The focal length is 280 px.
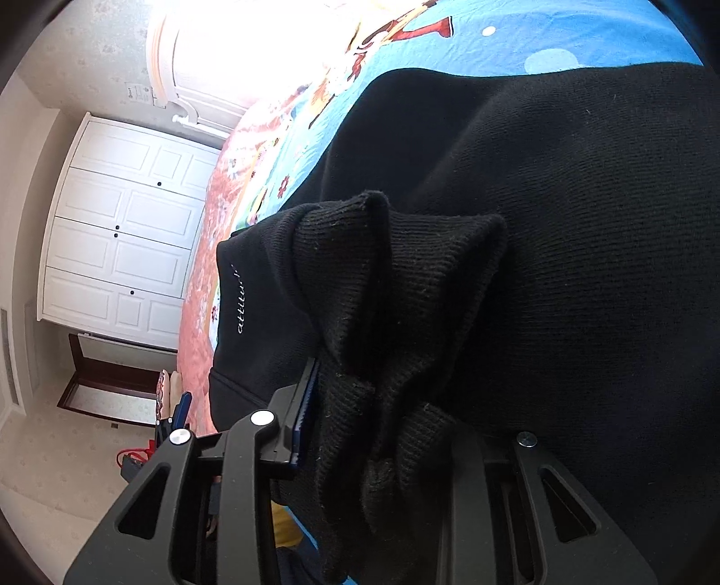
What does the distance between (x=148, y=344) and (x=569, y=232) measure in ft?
8.562

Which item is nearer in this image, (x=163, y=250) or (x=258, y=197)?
(x=258, y=197)

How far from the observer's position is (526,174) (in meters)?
0.074

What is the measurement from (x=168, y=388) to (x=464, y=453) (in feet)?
5.852

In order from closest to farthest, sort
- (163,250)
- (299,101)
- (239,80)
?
(299,101) → (239,80) → (163,250)

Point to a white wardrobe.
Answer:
(122, 234)

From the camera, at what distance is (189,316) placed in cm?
125.9

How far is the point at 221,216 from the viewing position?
1.069 metres

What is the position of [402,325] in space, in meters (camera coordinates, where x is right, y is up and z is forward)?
(0.011, -0.008, 0.078)

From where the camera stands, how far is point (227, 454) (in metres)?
0.062

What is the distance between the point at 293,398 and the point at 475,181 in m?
0.102

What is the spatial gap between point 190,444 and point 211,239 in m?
1.296

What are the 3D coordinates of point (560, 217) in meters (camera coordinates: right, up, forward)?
(0.060, 0.025, 0.066)

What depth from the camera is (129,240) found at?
1544 millimetres

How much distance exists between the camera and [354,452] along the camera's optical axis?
0.076m

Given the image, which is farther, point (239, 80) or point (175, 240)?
point (175, 240)

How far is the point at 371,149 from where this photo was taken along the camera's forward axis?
0.132 m

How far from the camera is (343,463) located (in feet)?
0.247
